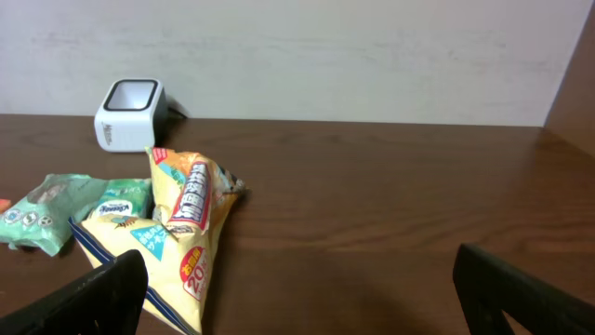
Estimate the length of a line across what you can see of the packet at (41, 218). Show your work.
Physical size ≈ 10.3 cm
Endpoints: (20, 245), (77, 174)
Apparent size = √((77 - 20)² + (245 - 174)²) = 91 px
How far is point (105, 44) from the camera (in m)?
0.533
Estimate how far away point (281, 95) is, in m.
0.582
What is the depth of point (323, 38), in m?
0.530
